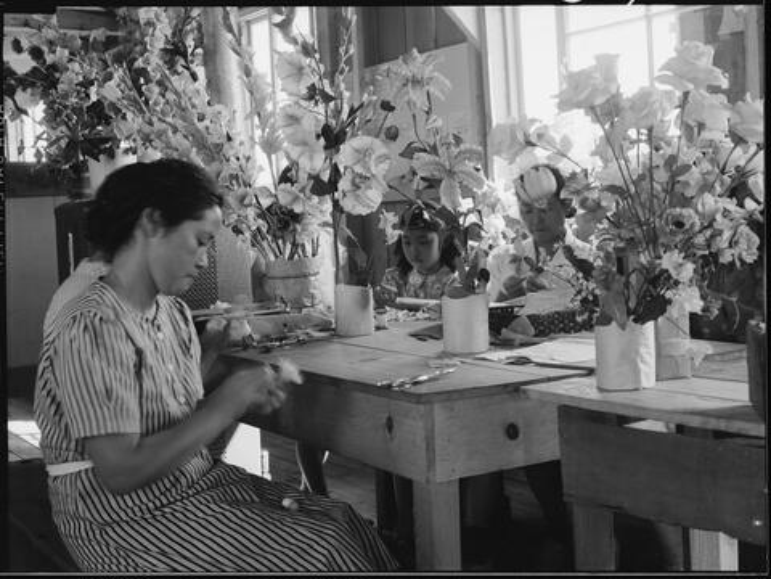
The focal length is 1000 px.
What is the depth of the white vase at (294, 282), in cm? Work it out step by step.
Edge pixels: (264, 283), (317, 283)
Actual span across the view ≈ 14.0 cm
Span in the image = 317 - 264 = 53 px
Depth = focal length × actual span / span in the image = 1000 × 14.0 / 53 = 264.2 cm
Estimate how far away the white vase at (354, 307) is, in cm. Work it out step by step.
Edge pixels: (354, 285), (354, 337)
Actual span across the view ≈ 12.8 cm
Span in the image = 337 - 285 = 52 px
Depth = focal length × actual span / span in the image = 1000 × 12.8 / 52 = 246.2 cm
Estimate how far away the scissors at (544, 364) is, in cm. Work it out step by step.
Edge pixels: (505, 358), (594, 371)
Actual span across the view ≈ 17.3 cm
Span in the image = √((594 - 505)² + (371 - 358)²) = 90 px
Depth = focal length × actual span / span in the image = 1000 × 17.3 / 90 = 192.2 cm
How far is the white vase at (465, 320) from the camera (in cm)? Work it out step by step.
Edge pixels: (466, 296), (466, 354)
Actual span across the view ≈ 12.4 cm
Span in the image = 354 - 296 = 58 px
Depth = focal length × actual span / span in the image = 1000 × 12.4 / 58 = 213.8 cm
